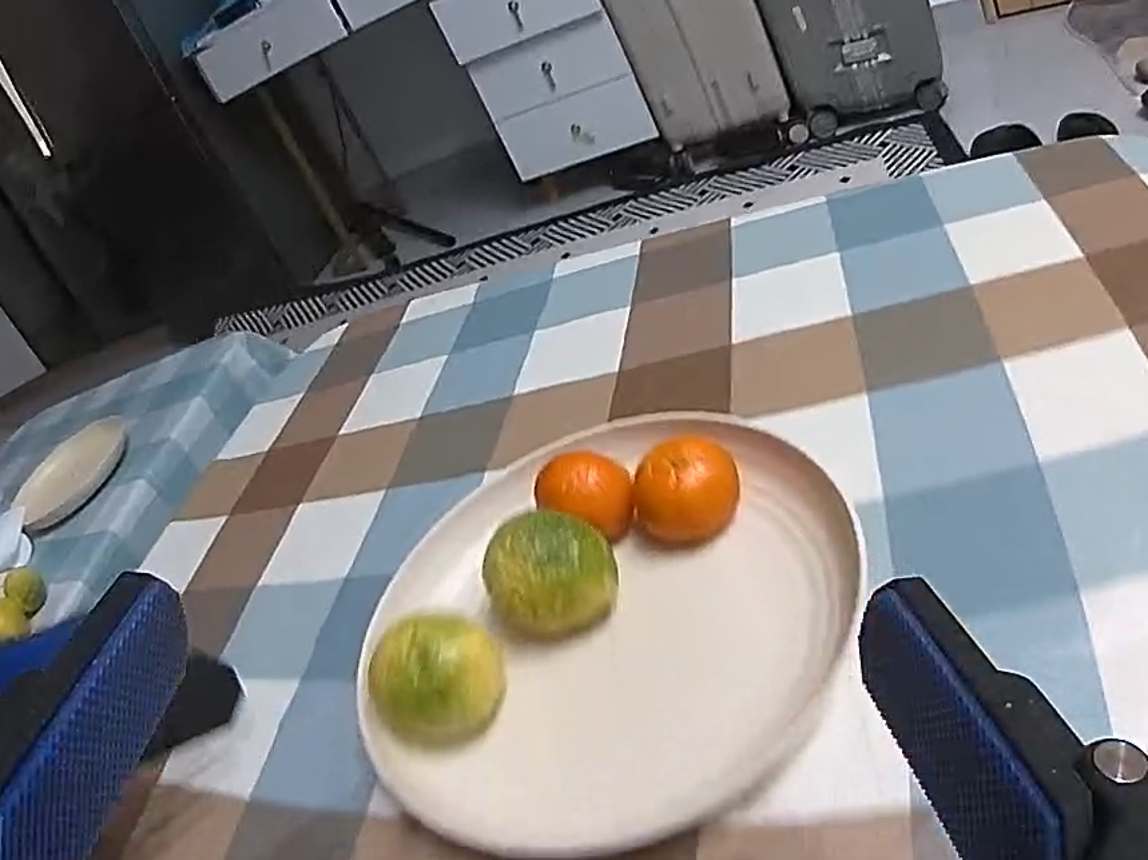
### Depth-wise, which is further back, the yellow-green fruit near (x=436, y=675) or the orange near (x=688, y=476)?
the orange

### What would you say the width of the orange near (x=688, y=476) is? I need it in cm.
4.2 cm

